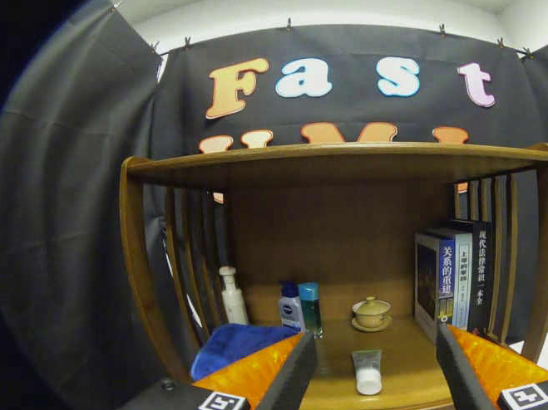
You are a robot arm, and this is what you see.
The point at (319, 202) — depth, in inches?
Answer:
24.8in
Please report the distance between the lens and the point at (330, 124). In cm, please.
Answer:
106.7cm
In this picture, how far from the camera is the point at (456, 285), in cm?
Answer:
37.0cm
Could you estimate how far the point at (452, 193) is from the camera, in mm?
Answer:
553mm
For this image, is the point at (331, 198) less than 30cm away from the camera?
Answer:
nope
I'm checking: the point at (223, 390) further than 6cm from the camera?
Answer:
yep
